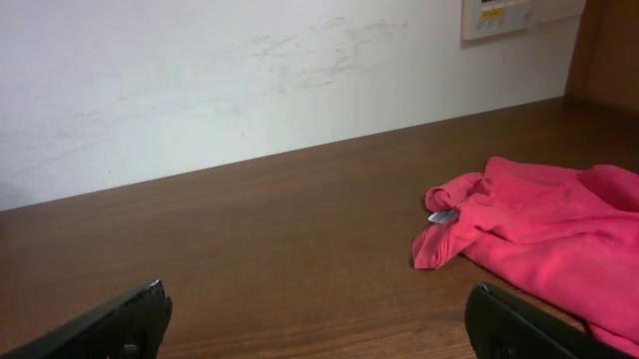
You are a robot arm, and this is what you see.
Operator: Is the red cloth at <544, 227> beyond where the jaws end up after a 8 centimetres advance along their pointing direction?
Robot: Yes
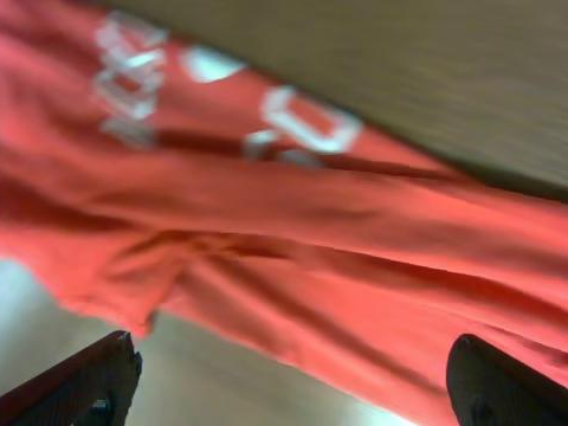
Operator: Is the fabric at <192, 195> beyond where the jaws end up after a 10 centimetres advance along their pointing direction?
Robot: Yes
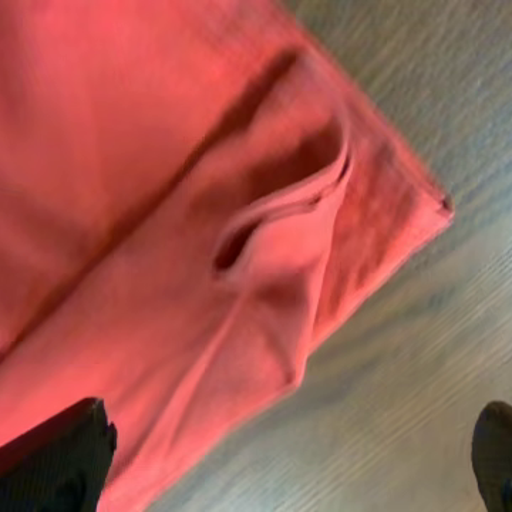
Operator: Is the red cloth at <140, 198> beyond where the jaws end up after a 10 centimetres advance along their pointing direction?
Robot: No
